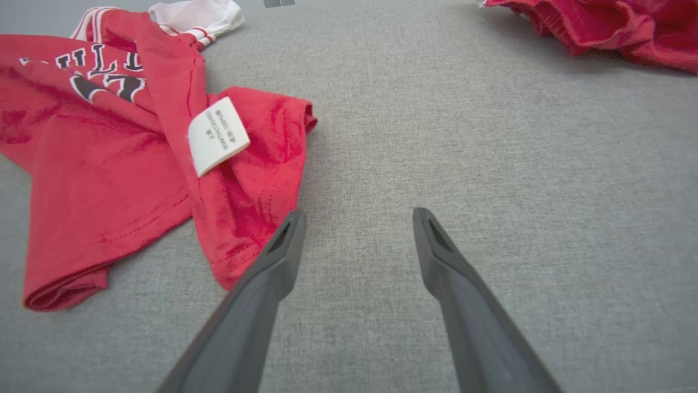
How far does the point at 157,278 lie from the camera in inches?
5.29

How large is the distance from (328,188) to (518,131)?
0.12 metres

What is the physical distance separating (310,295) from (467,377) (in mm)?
77

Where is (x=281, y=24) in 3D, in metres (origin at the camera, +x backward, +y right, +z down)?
(-0.292, -0.074, -0.188)

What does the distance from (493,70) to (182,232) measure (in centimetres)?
23.3

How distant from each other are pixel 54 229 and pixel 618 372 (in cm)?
26.9

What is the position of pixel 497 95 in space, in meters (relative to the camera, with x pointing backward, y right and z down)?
(-0.179, 0.100, -0.067)

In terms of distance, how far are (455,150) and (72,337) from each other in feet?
0.72

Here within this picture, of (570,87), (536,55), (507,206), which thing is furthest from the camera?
(536,55)

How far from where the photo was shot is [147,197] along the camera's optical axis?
0.15 meters

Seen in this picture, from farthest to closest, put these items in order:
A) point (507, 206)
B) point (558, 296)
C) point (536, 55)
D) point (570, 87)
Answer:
point (536, 55)
point (570, 87)
point (507, 206)
point (558, 296)

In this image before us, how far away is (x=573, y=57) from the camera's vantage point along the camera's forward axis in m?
0.20

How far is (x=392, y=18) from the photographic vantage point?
27.1 cm

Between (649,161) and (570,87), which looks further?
(570,87)

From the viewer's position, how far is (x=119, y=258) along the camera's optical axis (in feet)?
0.44

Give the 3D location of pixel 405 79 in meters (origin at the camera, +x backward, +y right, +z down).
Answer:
(-0.198, 0.043, -0.086)

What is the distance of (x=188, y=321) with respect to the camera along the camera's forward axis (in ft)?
0.40

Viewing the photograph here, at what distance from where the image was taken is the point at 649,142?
14.6 centimetres

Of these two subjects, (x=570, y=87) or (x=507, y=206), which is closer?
(x=507, y=206)

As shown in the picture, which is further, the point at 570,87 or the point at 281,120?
the point at 570,87

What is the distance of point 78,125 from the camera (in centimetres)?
19.3

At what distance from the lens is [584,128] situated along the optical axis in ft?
0.51

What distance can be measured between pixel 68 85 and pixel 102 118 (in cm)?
3.4
